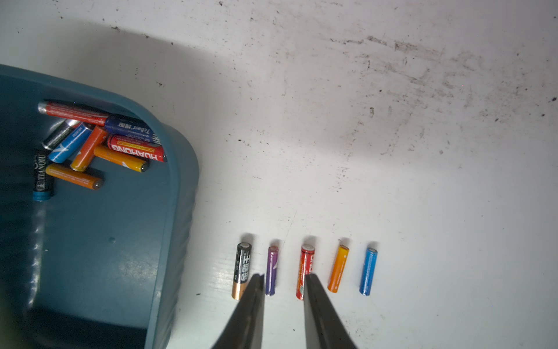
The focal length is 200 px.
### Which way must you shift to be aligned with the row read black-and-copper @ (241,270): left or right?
Left.

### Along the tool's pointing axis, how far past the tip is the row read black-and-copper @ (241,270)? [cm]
6.2 cm.

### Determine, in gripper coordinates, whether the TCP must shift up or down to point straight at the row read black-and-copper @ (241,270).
Down.

